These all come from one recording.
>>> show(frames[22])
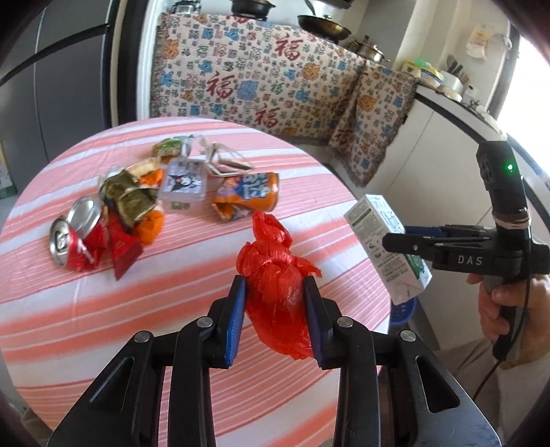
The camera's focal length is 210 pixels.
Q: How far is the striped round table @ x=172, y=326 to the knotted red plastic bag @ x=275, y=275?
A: 12.7 cm
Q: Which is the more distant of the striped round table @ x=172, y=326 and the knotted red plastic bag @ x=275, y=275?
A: The striped round table
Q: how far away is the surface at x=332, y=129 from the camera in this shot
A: 109.9 cm
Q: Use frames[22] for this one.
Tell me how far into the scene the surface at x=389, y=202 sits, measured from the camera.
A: 92.3 cm
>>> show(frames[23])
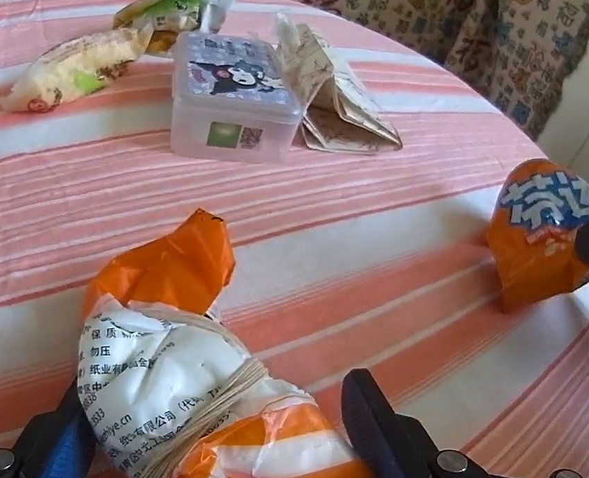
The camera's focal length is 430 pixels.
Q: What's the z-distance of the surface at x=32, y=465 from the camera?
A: 6.3 cm
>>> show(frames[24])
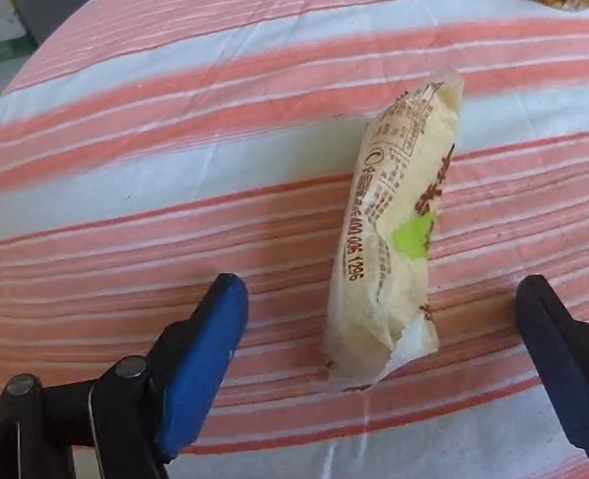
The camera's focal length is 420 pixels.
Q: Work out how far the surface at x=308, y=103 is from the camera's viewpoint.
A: 16.5 cm
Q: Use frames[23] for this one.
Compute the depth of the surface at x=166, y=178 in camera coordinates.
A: 18.6 cm
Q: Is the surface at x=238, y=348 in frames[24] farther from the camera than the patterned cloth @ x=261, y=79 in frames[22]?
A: No
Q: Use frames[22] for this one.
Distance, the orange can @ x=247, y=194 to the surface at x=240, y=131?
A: 31.5 cm
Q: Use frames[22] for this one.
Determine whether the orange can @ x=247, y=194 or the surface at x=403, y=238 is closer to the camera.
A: The surface at x=403, y=238
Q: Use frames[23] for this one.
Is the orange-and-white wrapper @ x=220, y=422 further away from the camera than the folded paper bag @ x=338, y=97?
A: No
